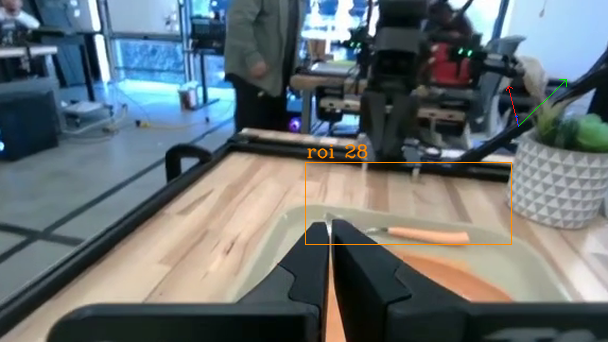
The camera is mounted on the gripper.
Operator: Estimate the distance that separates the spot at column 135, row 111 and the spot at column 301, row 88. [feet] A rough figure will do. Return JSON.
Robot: {"value_ft": 10}
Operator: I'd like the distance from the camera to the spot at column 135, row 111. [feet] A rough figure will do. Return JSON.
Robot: {"value_ft": 14}
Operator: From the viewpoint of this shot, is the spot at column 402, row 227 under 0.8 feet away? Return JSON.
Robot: {"value": false}
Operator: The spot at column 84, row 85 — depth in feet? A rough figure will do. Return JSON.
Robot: {"value_ft": 14}
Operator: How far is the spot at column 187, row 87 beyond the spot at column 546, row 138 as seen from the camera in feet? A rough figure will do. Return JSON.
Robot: {"value_ft": 13}
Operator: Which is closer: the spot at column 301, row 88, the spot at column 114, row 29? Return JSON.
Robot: {"value": "spot at column 301, row 88"}
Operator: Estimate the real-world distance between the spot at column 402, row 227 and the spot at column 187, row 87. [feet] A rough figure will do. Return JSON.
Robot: {"value_ft": 15}
